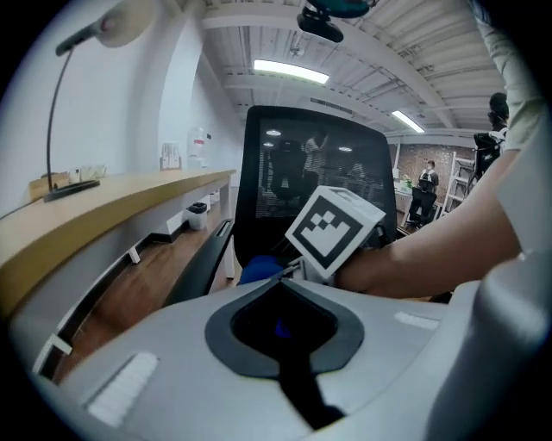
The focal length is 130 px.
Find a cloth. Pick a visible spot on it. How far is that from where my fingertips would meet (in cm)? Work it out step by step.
Where the fingertips would meet: pixel (285, 277), depth ≈ 11.0 cm
Cloth: pixel (256, 270), depth ≈ 22.6 cm
Ahead = object depth - fingertip depth = 22.6 - 11.0 = 11.6 cm
Right of the fingertips ≈ -4.4 cm
Down from the fingertips ≈ 4.2 cm
Total distance = √(ahead² + right² + down²) = √(11.6² + (-4.4)² + 4.2²) = 13.1 cm
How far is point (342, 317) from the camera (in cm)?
5.3
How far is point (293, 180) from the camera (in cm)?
31.5
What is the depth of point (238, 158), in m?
4.473
